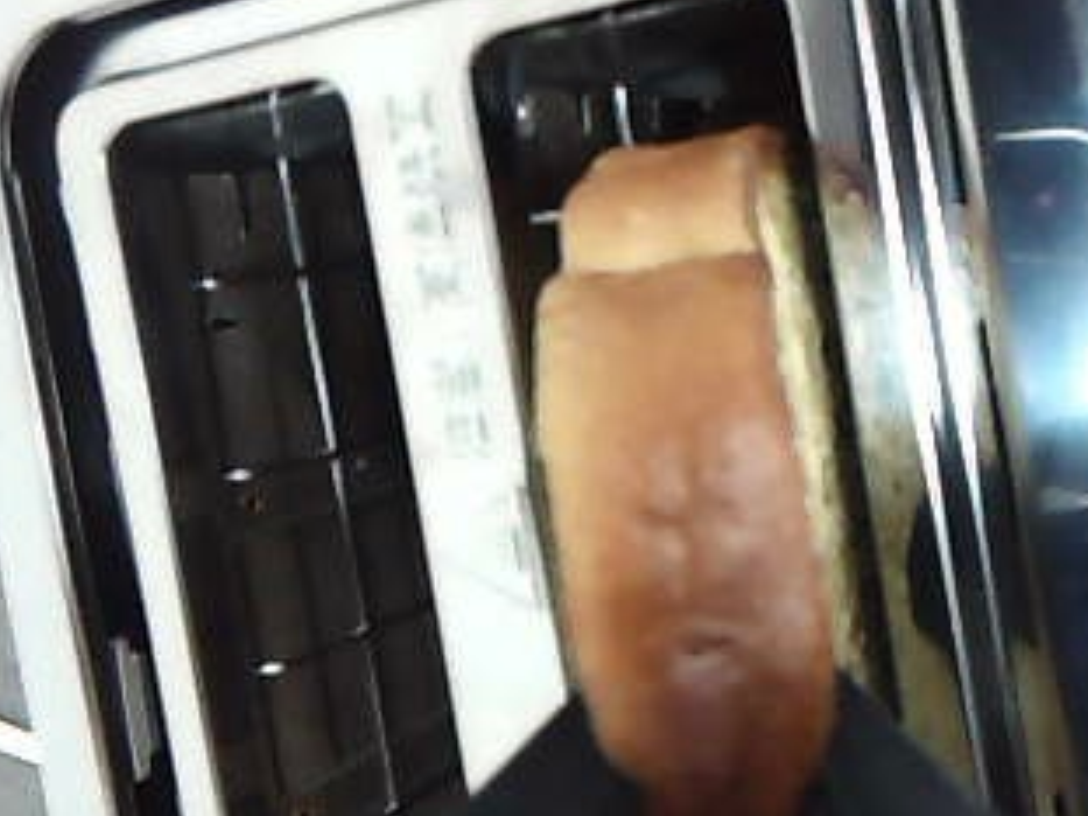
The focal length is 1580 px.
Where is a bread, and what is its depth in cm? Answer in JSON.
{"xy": [704, 576], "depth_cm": 10.0}
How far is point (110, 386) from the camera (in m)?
0.19
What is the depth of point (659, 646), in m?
0.10
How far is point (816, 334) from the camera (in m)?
0.15
